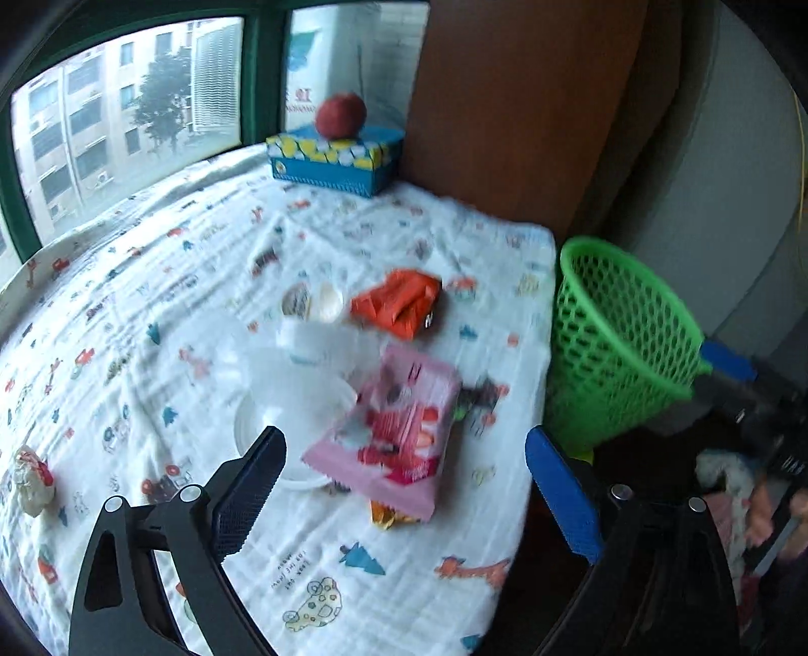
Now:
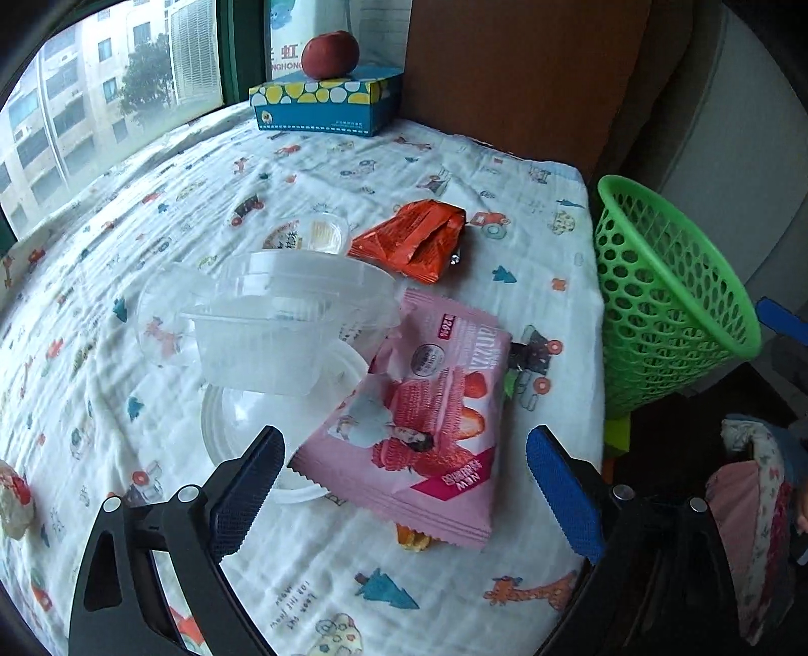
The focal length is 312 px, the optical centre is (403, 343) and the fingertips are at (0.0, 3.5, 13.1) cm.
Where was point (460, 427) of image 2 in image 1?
[417, 441]
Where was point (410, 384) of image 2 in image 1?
[385, 412]
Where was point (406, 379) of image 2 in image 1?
[382, 409]
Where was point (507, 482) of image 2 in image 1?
[452, 489]
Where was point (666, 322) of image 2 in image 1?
[611, 368]
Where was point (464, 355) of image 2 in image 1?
[425, 394]
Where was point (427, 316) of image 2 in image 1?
[401, 365]
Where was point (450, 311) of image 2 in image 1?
[418, 362]
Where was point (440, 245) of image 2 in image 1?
[417, 310]
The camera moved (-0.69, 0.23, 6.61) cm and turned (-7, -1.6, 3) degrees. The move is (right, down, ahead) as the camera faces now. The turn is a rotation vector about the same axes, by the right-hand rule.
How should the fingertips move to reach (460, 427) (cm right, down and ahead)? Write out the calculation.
In image 1: (417, 441)
Lens distortion: small
With the camera's turn undone = (417, 441) rotated by (7, 1.6, -3) degrees = (429, 400)
Parallax in x = 429 - 460 = -31 px
Pixels from centre = 429 - 403 = 26 px
Depth = (focal length * move right - pixels from centre * move ahead) / parallax = (312 * (-0.69) - 26 * 6.61) / (-31) = (-215.28 - 171.86) / (-31) = -387.14 / (-31) = 12.5 cm
Right of the camera ≈ 2.4 cm
Down from the camera ≈ 3.5 cm
Offset = (right, down, depth) - fingertips = (2.4, 3.5, 12.5) - (0.0, 3.5, 13.1) = (2.4, 0.0, -0.6) cm
Between the fingers? maybe
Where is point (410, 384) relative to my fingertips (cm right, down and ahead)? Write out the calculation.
In image 1: (385, 412)
Lens distortion: too large to triangulate
Depth by eye ≈ 14.8 cm
Right of the camera = (x - centre x) * depth / focal length = (410 - 403) * 14.8 / 312 = 0.3 cm
Down from the camera = (y - centre y) * depth / focal length = (384 - 343) * 14.8 / 312 = 1.9 cm
Offset = (right, down, depth) - fingertips = (0.3, 1.9, 14.8) - (0.0, 3.5, 13.1) = (0.3, -1.6, 1.7) cm
Between the fingers? no
